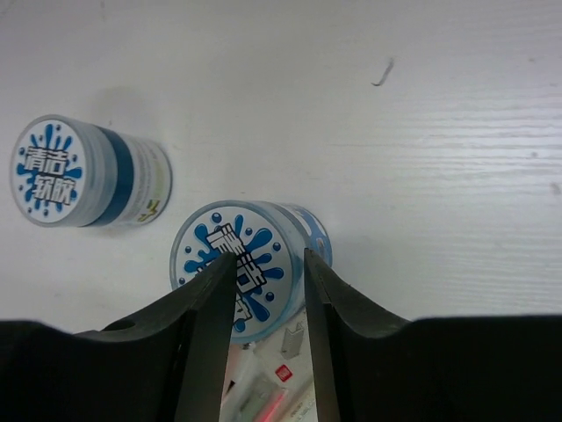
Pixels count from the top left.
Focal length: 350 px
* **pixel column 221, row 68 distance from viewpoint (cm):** 23
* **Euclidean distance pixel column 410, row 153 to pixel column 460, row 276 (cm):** 7
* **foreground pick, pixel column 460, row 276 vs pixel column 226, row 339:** pixel column 226, row 339
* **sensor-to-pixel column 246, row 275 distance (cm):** 15
